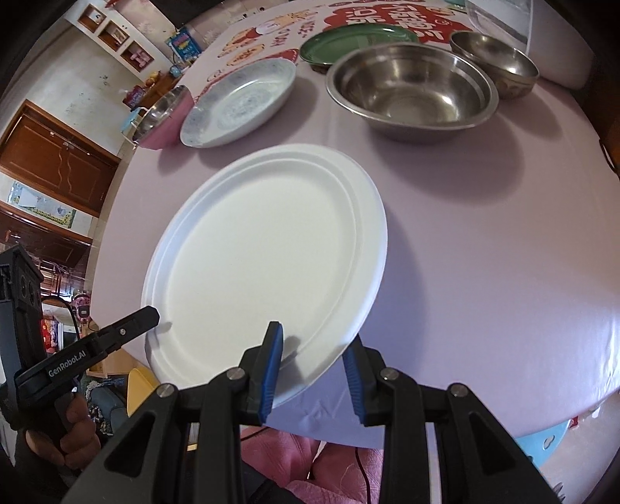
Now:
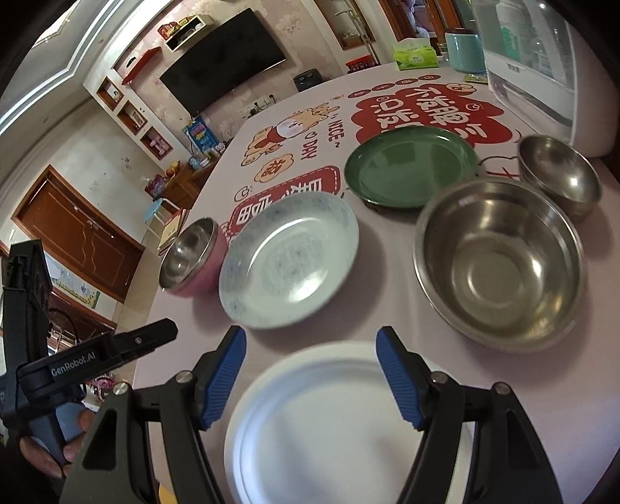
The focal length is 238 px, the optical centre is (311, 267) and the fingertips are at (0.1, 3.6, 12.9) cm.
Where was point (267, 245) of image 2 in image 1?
[226, 100]
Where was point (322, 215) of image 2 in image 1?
[274, 75]
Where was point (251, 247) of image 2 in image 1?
[214, 104]
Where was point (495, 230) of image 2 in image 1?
[414, 82]
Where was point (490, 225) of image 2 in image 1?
[409, 78]
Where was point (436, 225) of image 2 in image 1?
[351, 70]
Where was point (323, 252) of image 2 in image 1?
[269, 98]
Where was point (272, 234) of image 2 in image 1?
[232, 92]
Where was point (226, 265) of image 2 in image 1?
[189, 117]
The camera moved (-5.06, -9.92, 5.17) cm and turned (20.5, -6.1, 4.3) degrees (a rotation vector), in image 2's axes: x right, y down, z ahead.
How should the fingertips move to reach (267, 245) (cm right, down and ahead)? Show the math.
Same point in image 1: (226, 100)
Lens distortion: too large to triangulate
Depth: about 31.6 cm
Right of the camera: about -5.9 cm
Down from the camera: about -3.1 cm
From the fingertips = (right, down, depth) - fingertips = (-5.9, -3.1, 31.6) - (0.1, 3.6, 12.9) = (-6.0, -6.7, 18.7) cm
Would the fingertips close on that exact spot? no
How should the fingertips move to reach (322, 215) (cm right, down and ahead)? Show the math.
Same point in image 1: (274, 75)
Lens distortion: too large to triangulate
Depth: about 28.7 cm
Right of the camera = (x - centre x) * depth / focal length = (322 - 311) * 28.7 / 238 = 1.3 cm
Down from the camera = (y - centre y) * depth / focal length = (215 - 267) * 28.7 / 238 = -6.3 cm
From the fingertips = (right, down, depth) - fingertips = (1.3, -6.3, 28.7) - (0.1, 3.6, 12.9) = (1.2, -9.9, 15.8) cm
Would the fingertips close on that exact spot? no
